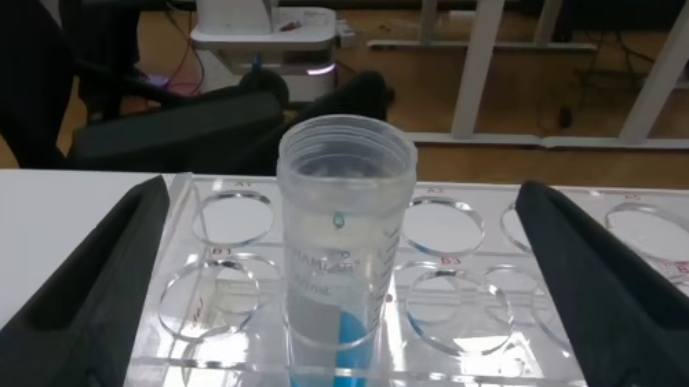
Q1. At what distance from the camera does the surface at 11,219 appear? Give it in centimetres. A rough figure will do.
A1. 25 centimetres

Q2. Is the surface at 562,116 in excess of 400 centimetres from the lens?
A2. nope

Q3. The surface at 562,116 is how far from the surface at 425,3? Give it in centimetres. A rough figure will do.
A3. 91 centimetres

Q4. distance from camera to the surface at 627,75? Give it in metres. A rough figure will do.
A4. 2.20 metres

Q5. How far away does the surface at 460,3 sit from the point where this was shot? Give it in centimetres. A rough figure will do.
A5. 302 centimetres

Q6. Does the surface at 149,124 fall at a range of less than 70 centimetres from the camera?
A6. yep

